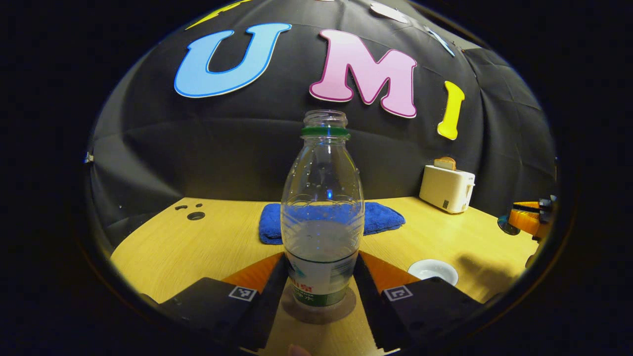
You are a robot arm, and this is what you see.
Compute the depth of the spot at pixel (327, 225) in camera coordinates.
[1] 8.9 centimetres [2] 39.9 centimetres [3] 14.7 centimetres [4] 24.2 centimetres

1

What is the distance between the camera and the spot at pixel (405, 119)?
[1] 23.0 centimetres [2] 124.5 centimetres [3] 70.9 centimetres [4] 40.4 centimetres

4

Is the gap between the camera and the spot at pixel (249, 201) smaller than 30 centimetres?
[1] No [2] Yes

1

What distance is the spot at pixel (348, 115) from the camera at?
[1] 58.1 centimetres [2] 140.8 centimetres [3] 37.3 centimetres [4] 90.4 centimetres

3

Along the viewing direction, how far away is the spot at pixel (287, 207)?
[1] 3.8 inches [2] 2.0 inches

1

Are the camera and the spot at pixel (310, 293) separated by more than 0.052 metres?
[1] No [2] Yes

2

